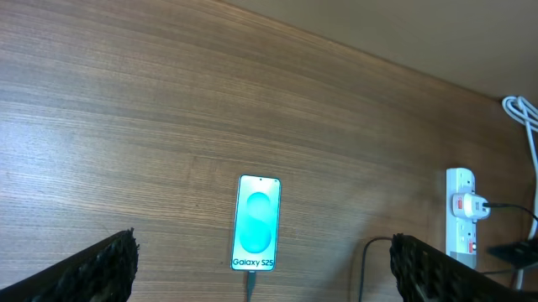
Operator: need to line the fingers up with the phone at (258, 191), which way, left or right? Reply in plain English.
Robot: To grasp the phone at (258, 191), the jaws have to slide left.
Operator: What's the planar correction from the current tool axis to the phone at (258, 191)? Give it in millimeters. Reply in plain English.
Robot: The sideways and vertical offset from the gripper's axis to the phone at (258, 191) is 18 mm to the left and 180 mm down.
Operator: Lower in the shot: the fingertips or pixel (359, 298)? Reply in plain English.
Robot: Pixel (359, 298) is lower in the shot.
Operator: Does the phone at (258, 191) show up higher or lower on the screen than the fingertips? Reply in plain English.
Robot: The phone at (258, 191) is higher in the photo.
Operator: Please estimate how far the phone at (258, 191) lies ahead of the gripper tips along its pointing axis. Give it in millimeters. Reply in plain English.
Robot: The approach depth from the fingertips to the phone at (258, 191) is about 296 mm.
